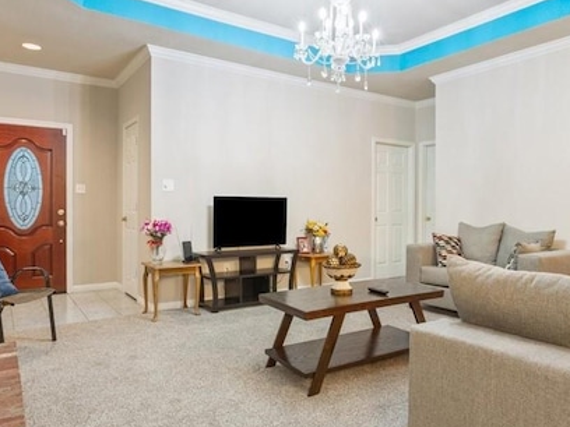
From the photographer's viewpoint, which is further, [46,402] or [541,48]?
[541,48]

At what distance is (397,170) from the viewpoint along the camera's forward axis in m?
6.61

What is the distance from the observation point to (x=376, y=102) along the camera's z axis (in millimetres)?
6298

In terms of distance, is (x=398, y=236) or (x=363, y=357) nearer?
(x=363, y=357)

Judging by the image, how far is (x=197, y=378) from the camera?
2.82 m

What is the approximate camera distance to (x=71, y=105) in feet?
18.2

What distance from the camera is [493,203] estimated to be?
16.1ft

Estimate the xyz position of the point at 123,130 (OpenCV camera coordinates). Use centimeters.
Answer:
(-194, -101, 557)

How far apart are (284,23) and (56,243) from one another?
364 cm

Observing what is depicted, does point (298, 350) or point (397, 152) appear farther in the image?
point (397, 152)

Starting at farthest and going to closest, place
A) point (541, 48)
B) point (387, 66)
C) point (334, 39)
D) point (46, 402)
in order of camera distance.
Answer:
point (387, 66), point (541, 48), point (334, 39), point (46, 402)

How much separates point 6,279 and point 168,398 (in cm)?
189

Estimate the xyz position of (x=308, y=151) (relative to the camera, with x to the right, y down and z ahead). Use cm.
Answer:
(29, -78, 567)

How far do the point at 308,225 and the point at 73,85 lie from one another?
3.27m

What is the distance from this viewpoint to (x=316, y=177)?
576 cm

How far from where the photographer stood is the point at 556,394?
3.82 feet

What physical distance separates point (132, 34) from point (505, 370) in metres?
4.13

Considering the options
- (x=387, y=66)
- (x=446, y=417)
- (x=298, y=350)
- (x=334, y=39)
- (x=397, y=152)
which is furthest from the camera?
(x=397, y=152)

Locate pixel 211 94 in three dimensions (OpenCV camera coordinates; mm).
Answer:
(-790, -1299, 4965)

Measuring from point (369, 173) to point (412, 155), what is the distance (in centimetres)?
95

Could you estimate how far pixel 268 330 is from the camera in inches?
153

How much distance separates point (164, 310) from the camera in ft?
15.2

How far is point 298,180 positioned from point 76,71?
2893mm
